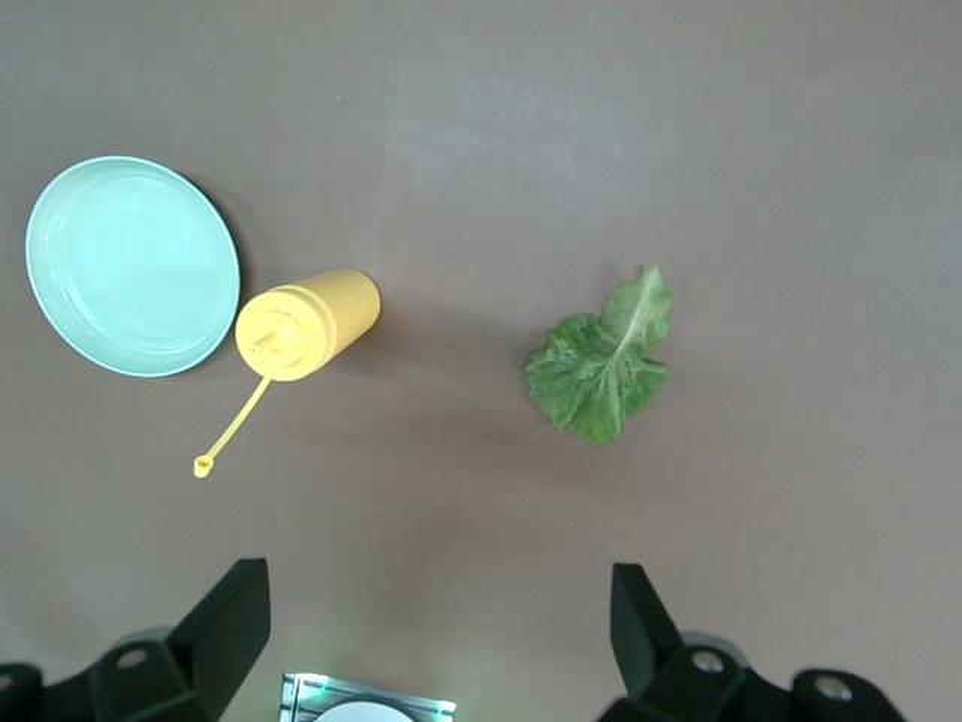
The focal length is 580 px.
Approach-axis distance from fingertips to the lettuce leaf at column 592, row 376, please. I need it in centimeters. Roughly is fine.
About 37 cm
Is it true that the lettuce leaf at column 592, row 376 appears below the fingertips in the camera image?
No
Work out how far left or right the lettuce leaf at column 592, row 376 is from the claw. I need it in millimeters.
114 mm to the right
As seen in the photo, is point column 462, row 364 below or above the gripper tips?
Above
